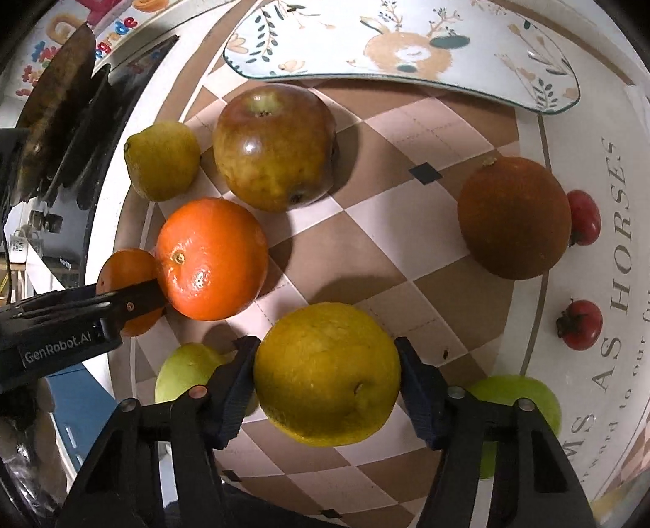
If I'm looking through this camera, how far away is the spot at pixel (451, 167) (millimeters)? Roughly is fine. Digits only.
115
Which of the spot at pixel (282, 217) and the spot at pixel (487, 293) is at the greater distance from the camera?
spot at pixel (282, 217)
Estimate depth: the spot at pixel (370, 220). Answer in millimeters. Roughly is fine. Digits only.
123
